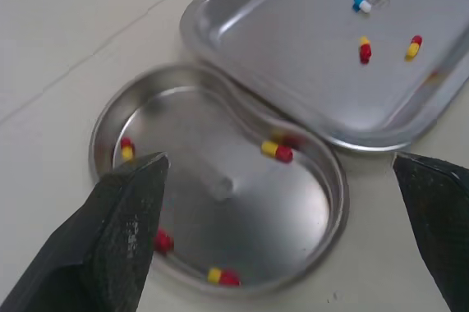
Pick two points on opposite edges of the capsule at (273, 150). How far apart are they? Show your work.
Actual size ≈ 2.2 cm
Endpoints: (261, 146), (292, 156)
Size in pixels = sqrt((292 - 261)^2 + (156 - 146)^2) = 33 px
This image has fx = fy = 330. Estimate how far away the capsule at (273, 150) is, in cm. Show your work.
Depth = focal length * actual size / size in pixels = 330 * 2.2 / 33 = 22.0 cm
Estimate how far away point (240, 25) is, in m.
0.282
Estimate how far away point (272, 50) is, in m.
0.262
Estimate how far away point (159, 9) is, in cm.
31.4
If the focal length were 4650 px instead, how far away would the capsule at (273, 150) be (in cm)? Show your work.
Depth = focal length * actual size / size in pixels = 4650 * 2.2 / 33 = 310.0 cm
